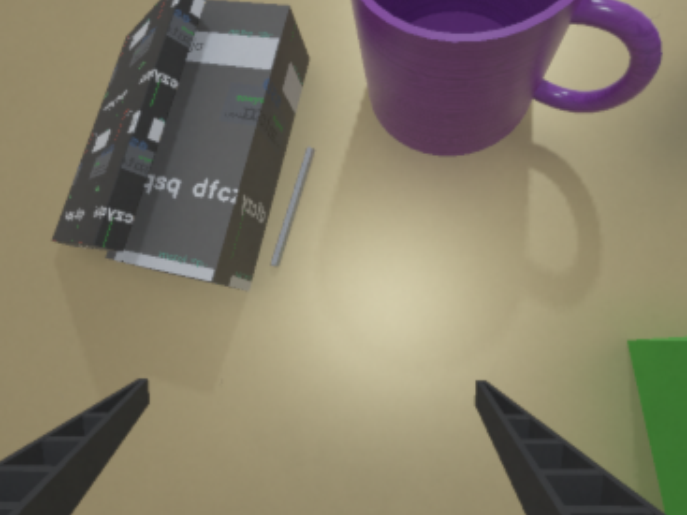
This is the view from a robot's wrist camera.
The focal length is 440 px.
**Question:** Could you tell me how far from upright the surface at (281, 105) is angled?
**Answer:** 0°

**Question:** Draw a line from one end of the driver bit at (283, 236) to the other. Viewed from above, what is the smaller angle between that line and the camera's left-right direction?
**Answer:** 74°

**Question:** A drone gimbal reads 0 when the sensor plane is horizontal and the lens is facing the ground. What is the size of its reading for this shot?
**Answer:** 13°

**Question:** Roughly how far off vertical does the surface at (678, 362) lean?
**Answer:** 0°

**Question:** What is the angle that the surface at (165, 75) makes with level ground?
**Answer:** 52°

